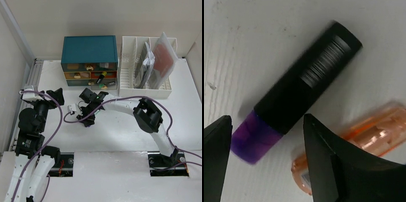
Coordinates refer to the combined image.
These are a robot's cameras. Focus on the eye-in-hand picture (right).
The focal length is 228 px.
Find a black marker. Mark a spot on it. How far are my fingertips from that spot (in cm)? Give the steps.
Where the fingertips would meet: pixel (267, 119), depth ≈ 14.9 cm
Black marker: pixel (304, 88), depth ≈ 13.5 cm
Ahead = object depth - fingertip depth = 13.5 - 14.9 = -1.4 cm
Right of the fingertips ≈ 2.2 cm
Down from the fingertips ≈ -2.0 cm
Total distance = √(ahead² + right² + down²) = √((-1.4)² + 2.2² + (-2.0)²) = 3.3 cm
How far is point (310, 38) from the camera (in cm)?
14.1
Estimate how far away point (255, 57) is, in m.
0.149
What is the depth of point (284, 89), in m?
0.138
